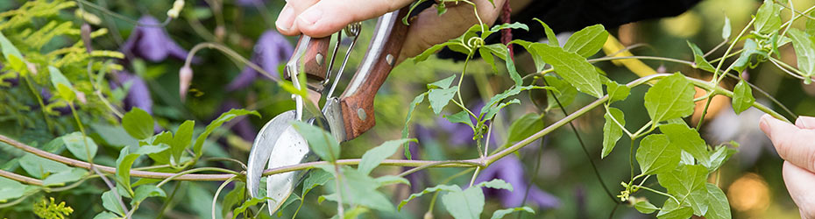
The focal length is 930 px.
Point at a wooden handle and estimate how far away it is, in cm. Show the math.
Location: (373, 73)
Edge pixels: (345, 137), (403, 8)
Apparent size = √((403 - 345)² + (137 - 8)²) = 141 px
Actual size ≈ 10.7 cm
Depth = focal length × actual size / apparent size = 930 × 10.7 / 141 = 70.6 cm
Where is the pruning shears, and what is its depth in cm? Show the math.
Location: (334, 108)
Edge pixels: (250, 194), (404, 8)
Apparent size = √((404 - 250)² + (194 - 8)²) = 241 px
Actual size ≈ 16.7 cm
Depth = focal length × actual size / apparent size = 930 × 16.7 / 241 = 64.4 cm
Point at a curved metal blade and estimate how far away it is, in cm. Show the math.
Location: (284, 158)
Edge pixels: (272, 213), (296, 130)
Apparent size = √((296 - 272)² + (213 - 130)²) = 86 px
Actual size ≈ 5.6 cm
Depth = focal length × actual size / apparent size = 930 × 5.6 / 86 = 60.6 cm
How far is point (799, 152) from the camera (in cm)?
55.0
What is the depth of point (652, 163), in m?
0.546
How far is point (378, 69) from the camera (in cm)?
70.5
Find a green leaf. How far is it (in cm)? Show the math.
Location: (570, 68)
Edge pixels: (533, 44), (602, 90)
Apparent size = √((602 - 533)² + (90 - 44)²) = 83 px
Actual size ≈ 4.9 cm
Depth = focal length × actual size / apparent size = 930 × 4.9 / 83 = 54.9 cm
